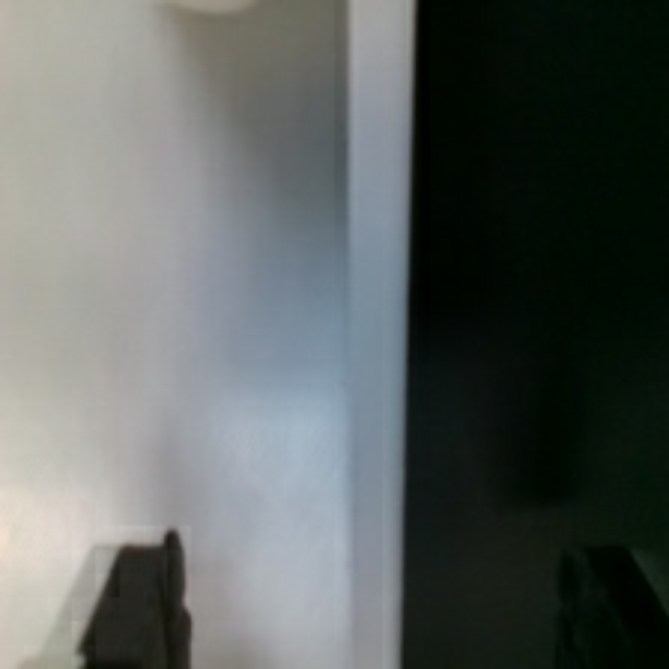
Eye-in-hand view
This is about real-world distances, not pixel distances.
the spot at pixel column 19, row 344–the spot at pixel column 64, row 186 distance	0.02 m
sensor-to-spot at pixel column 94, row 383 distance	0.09 m
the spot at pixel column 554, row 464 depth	0.08 m
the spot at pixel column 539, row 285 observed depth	0.08 m
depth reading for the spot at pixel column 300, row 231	0.08 m
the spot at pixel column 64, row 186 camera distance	0.08 m
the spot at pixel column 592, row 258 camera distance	0.08 m
